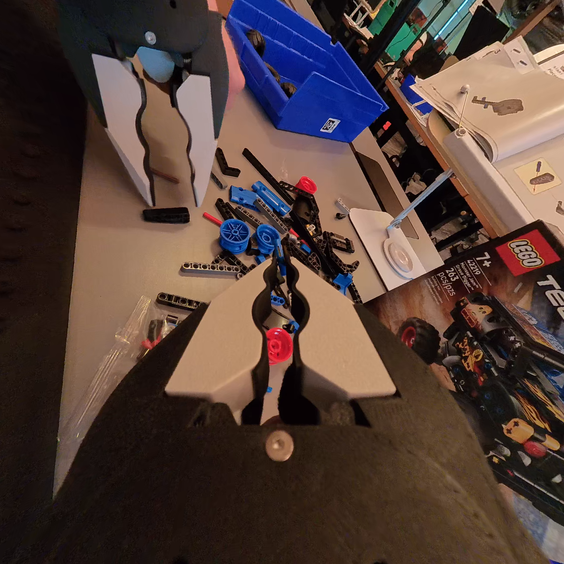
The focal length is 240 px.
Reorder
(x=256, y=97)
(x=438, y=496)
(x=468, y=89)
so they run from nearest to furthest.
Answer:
1. (x=438, y=496)
2. (x=468, y=89)
3. (x=256, y=97)

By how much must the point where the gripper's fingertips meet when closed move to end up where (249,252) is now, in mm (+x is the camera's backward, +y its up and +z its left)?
(-107, 17, 36)

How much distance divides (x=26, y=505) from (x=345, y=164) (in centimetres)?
61.0

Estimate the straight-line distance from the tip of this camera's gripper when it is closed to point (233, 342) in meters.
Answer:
0.084

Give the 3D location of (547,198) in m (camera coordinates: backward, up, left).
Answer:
(-0.282, 0.100, -0.317)

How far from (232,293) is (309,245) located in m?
0.233

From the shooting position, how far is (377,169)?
620 millimetres

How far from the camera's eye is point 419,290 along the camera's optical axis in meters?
0.271

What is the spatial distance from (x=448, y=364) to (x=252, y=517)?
28.3cm

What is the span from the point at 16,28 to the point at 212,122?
210 mm

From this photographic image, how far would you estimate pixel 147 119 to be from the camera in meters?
0.275

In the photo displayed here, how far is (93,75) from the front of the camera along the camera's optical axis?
0.153m

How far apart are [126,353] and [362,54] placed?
2997 millimetres

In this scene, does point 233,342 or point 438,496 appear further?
point 233,342

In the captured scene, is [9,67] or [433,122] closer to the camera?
[9,67]

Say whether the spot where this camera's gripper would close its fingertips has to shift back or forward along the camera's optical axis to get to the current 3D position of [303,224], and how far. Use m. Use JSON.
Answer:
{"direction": "forward", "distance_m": 0.166}

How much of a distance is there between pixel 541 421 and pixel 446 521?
260 mm

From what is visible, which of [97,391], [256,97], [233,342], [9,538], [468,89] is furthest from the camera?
[256,97]

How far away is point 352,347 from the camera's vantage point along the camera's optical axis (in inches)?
3.00

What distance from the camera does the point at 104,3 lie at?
0.135 metres

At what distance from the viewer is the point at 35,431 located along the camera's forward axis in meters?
0.121

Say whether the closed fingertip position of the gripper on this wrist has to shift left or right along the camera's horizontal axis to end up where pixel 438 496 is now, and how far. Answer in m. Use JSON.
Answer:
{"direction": "right", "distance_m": 0.028}

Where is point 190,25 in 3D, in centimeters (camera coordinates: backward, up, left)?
(-15.0, 16.3, 5.8)

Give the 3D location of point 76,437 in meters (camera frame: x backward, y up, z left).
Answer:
(-0.135, -0.089, 0.117)

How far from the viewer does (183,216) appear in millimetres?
231

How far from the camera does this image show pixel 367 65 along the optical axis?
89.6cm
